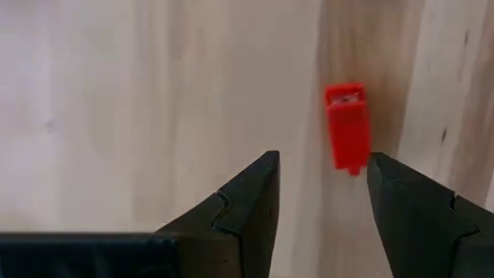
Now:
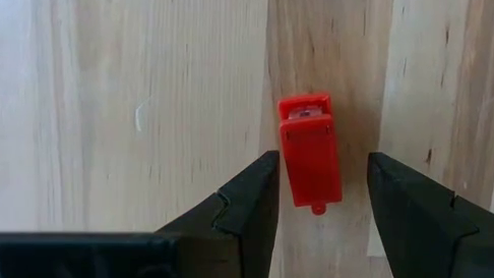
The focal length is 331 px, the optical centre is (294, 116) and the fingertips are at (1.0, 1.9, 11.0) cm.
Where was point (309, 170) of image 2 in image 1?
[347, 143]
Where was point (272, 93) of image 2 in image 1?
[321, 80]
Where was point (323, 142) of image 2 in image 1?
[361, 120]
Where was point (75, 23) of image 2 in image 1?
[169, 18]
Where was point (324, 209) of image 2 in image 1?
[359, 171]
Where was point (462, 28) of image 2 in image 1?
[480, 32]
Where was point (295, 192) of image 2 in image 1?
[336, 159]
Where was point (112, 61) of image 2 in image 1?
[196, 51]
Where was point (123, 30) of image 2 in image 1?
[206, 25]
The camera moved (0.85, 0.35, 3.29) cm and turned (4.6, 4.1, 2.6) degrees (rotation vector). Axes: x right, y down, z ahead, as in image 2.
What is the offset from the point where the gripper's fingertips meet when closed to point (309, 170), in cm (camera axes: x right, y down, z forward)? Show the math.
Same point in image 1: (347, 143)
Lens distortion: small
Corrected for the turn = (347, 143) rotated by (-4.6, -4.1, -2.6) degrees = (325, 168)
Disparity in x = 325 - 309 = 16 px
Pixels from centre = 325 - 294 = 31 px
Depth = (focal length * move right - pixels from centre * move ahead) / disparity = (331 * 0.85 - 31 * 3.29) / 16 = (281.35 - 101.99) / 16 = 179.36 / 16 = 11.2 cm
Right of the camera = (x - centre x) * depth / focal length = (309 - 294) * 11.2 / 331 = 0.5 cm
Down from the camera = (y - centre y) * depth / focal length = (170 - 116) * 11.2 / 331 = 1.8 cm
From the fingertips = (right, down, depth) - fingertips = (0.5, 1.8, 11.2) - (1.0, 1.9, 11.0) = (-0.5, -0.1, 0.2) cm
Is that point where the fingertips would close? yes
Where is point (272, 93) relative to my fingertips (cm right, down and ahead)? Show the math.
Same point in image 1: (321, 80)
Lens distortion: small
Corrected for the turn = (321, 80) rotated by (-4.6, -4.1, -2.6) degrees = (296, 106)
Disparity in x = 296 - 272 = 24 px
Pixels from centre = 296 - 294 = 2 px
Depth = (focal length * move right - pixels from centre * move ahead) / disparity = (331 * 0.85 - 2 * 3.29) / 24 = (281.35 - 6.58) / 24 = 274.77 / 24 = 11.4 cm
Right of the camera = (x - centre x) * depth / focal length = (272 - 294) * 11.4 / 331 = -0.8 cm
Down from the camera = (y - centre y) * depth / focal length = (93 - 116) * 11.4 / 331 = -0.8 cm
From the fingertips = (right, down, depth) - fingertips = (-0.8, -0.8, 11.4) - (1.0, 1.9, 11.0) = (-1.8, -2.7, 0.4) cm
Is that point where the fingertips would close? no
